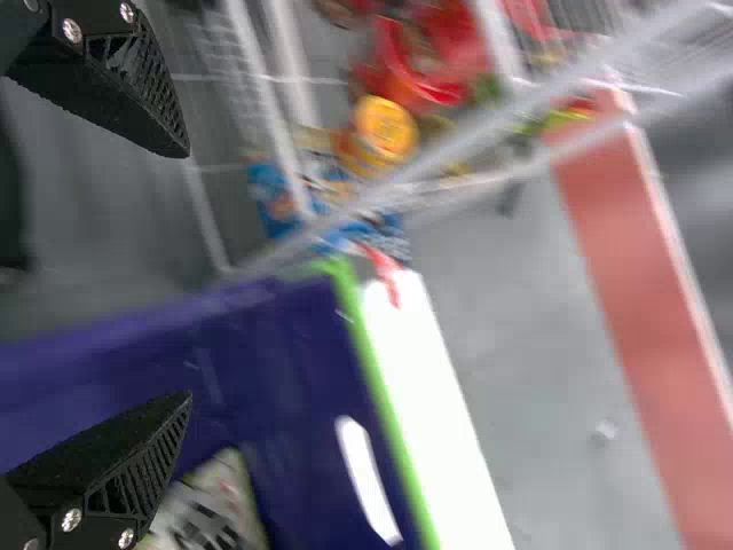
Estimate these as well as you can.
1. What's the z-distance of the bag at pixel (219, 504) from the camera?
Around 50.9 cm.
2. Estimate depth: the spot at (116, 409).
Around 50.0 cm.
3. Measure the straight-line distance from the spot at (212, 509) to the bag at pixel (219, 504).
Around 0.9 cm.
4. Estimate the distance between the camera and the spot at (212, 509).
Around 50.3 cm.
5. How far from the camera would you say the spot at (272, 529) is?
Around 53.3 cm.
